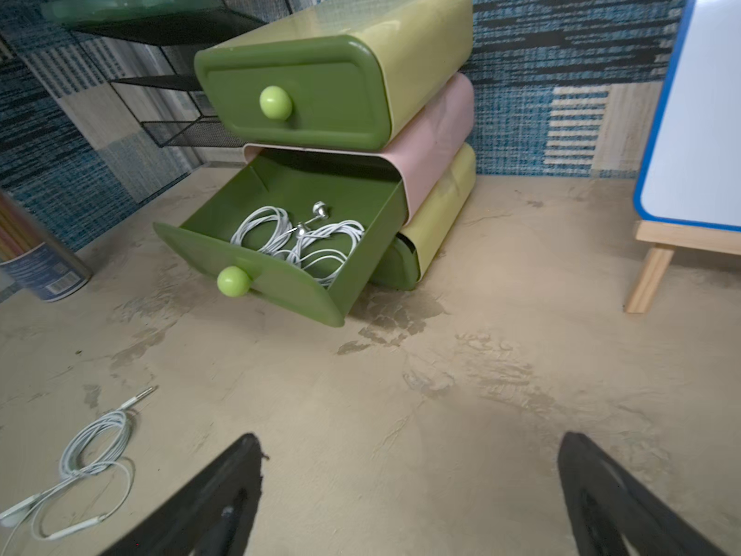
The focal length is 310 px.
is the gripper on target to within 5 cm relative to the drawer at (332,76)?
no

if the gripper stays where it is, does the round light-green knob at (276,105) have to go left to line up with it?
no

The gripper should steer clear of the round light-green knob at (276,105). Does that mean moving down or up in the image?
down

